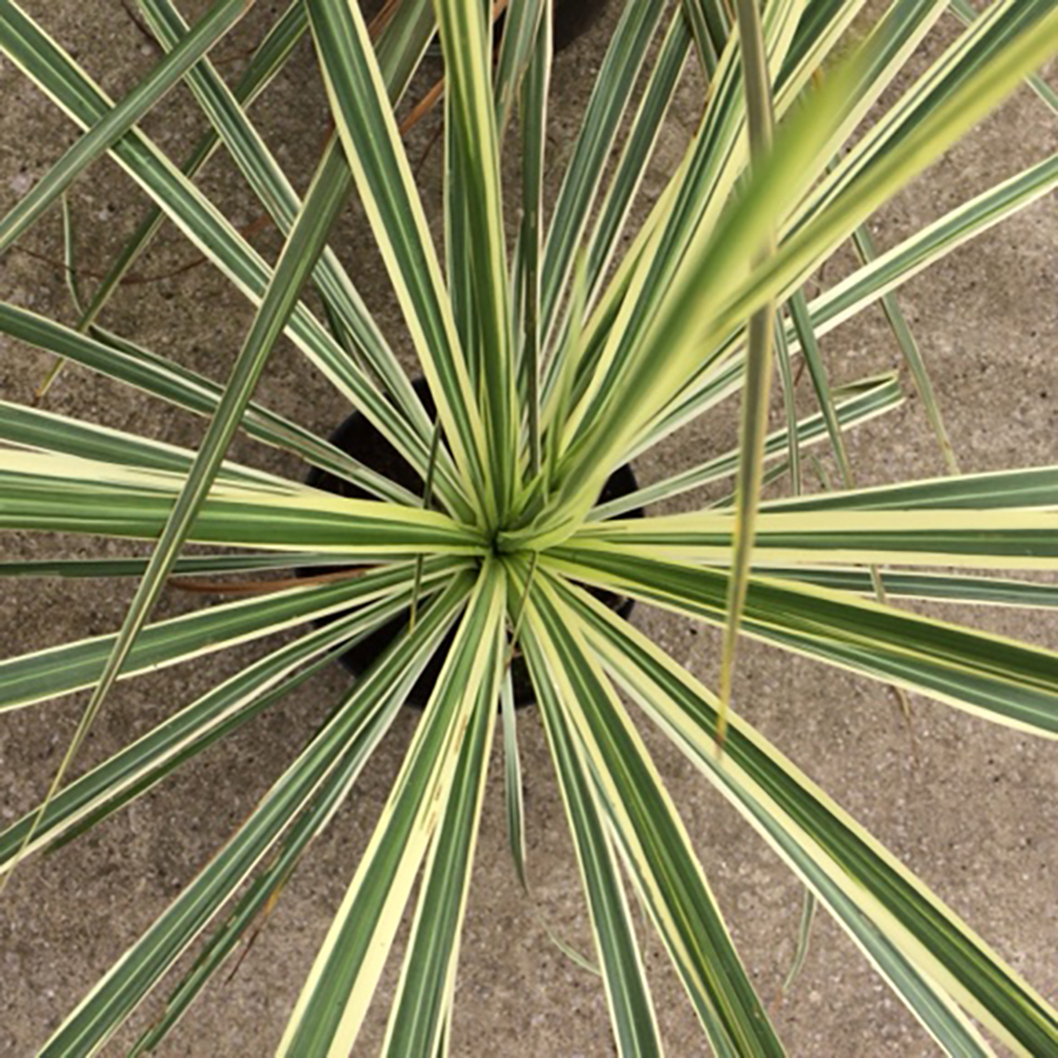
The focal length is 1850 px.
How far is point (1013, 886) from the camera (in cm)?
138.1
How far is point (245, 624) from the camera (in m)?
0.94
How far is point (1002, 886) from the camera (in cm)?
138.1
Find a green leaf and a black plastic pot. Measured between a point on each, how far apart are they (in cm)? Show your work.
Green leaf: at (402, 835), depth ≈ 81.6 cm
Black plastic pot: at (408, 478), depth ≈ 120.5 cm
Difference across the image ≈ 17.0 cm
Depth difference = 120.5 - 81.6 = 38.9 cm
Straight-line distance = √(difference across the image² + depth difference²) = √(17.0² + 38.9²) = 42.5 cm
